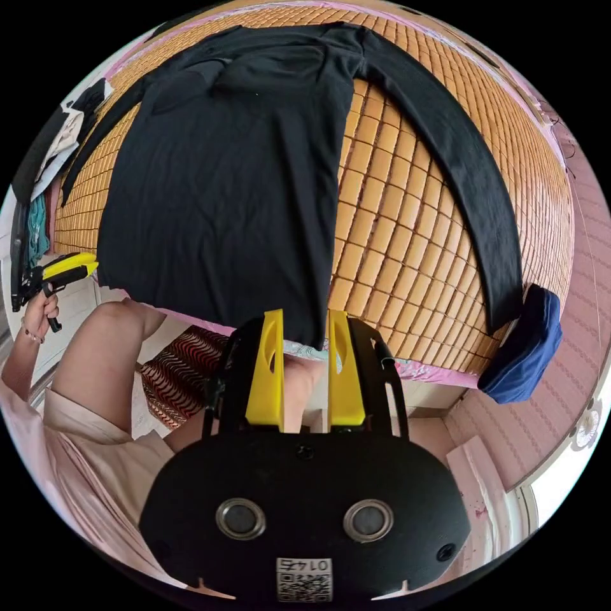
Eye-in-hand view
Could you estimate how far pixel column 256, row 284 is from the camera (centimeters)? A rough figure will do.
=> 19
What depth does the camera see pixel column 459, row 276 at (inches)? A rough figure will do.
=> 7
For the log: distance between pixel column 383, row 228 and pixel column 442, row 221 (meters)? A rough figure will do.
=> 0.08
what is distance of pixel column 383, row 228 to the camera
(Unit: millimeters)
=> 163
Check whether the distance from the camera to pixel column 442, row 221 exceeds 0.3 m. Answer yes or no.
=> no
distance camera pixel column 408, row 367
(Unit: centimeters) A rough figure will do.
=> 23
